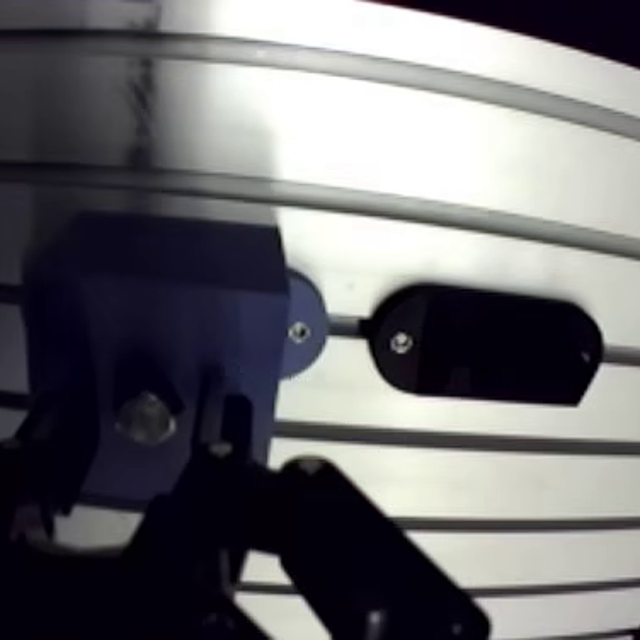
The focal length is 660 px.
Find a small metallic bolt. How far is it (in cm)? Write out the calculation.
Pixel: (145, 421)
Edges: (127, 402), (165, 440)
Size in pixels = sqrt((165 - 127)^2 + (440 - 402)^2) = 54 px
Physical size: about 1.5 cm
Depth = focal length * physical size / size in pixels = 660 * 1.5 / 54 = 18.3 cm
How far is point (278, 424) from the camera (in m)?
0.280
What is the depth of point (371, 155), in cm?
22.7
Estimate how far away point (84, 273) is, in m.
0.174
